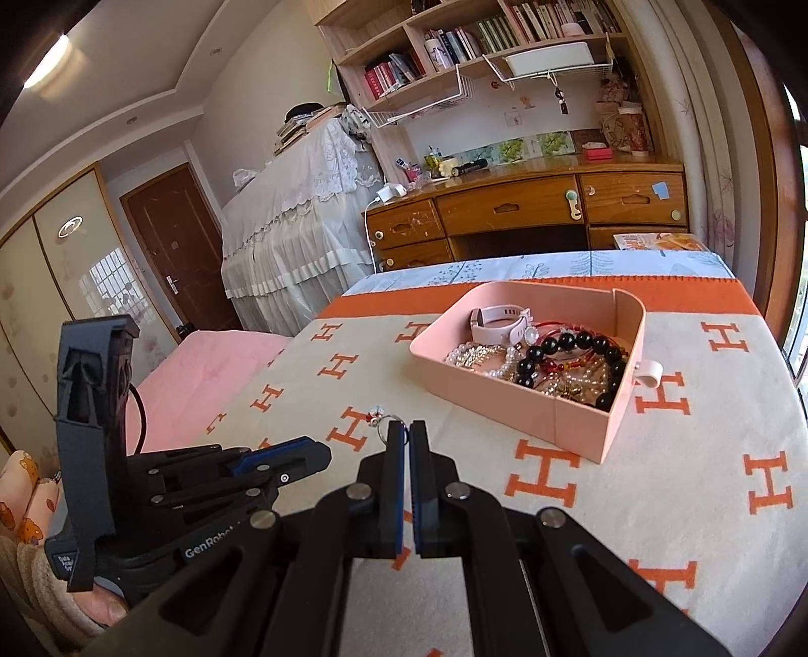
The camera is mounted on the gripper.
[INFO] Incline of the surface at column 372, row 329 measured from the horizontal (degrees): 0
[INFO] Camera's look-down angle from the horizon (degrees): 28
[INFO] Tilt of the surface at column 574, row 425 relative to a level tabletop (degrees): 89
